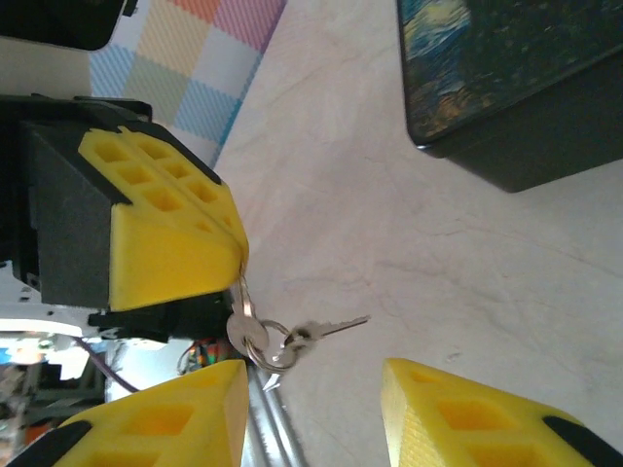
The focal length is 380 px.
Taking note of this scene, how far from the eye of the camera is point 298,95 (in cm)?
46.9

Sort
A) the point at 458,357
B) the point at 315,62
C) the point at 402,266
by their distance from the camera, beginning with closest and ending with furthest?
the point at 458,357, the point at 402,266, the point at 315,62

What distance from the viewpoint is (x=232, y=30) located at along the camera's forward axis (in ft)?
1.991

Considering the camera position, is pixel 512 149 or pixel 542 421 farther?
pixel 512 149

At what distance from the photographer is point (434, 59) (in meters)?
0.183

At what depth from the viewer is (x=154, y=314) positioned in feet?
1.363

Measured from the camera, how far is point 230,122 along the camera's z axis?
2.257ft

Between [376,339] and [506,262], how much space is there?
0.367ft

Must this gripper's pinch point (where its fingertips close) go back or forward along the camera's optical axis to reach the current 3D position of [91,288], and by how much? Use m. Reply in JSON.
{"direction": "forward", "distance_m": 0.023}

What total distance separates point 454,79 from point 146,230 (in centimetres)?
14.6

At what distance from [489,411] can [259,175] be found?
0.463m

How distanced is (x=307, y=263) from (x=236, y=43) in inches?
17.02

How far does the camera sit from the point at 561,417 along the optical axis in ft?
0.209

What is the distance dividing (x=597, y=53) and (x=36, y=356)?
150.5 cm

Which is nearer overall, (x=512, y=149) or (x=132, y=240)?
(x=132, y=240)

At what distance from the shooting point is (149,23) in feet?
1.835

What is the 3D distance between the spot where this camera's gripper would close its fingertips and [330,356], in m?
0.241

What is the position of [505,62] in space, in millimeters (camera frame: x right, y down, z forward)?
(80, -69, 152)

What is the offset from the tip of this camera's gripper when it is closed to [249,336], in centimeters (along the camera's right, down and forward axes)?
(-2.1, -0.1, 3.5)

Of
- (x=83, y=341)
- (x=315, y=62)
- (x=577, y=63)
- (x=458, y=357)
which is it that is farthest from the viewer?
(x=315, y=62)

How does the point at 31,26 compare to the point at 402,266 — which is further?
the point at 402,266

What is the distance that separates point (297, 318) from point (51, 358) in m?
1.216

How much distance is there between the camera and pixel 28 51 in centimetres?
12.8

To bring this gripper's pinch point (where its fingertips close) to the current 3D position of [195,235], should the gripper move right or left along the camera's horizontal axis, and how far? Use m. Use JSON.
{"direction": "left", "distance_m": 0.034}

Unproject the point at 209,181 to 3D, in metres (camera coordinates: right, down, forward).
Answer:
(-0.035, -0.019, 0.139)

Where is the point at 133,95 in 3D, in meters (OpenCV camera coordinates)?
(-0.275, -0.221, 0.603)

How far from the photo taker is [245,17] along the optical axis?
60.4cm
